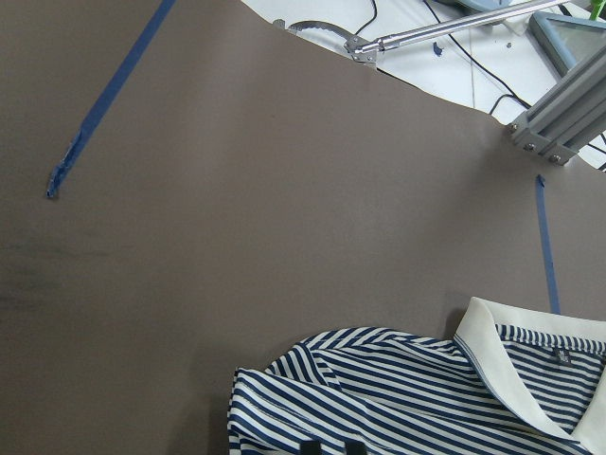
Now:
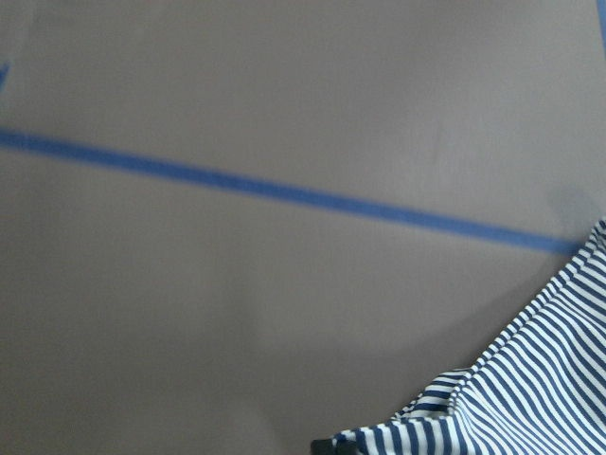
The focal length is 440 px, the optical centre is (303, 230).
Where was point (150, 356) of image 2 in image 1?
out of view
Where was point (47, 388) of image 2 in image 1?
out of view
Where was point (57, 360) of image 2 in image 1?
out of view
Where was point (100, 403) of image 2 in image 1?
out of view
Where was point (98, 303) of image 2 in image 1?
out of view
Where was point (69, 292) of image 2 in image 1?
out of view
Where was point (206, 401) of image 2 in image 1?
out of view
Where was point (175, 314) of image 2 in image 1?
out of view
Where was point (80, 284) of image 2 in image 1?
out of view
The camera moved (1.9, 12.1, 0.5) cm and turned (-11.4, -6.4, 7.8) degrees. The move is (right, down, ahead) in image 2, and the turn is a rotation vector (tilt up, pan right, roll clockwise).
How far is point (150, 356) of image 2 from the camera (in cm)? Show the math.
Match in image 1: out of view, so can't triangulate
Estimated depth ≈ 21.0 cm
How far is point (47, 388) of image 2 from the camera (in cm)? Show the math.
Match in image 1: out of view, so can't triangulate
Estimated depth ≈ 19.8 cm
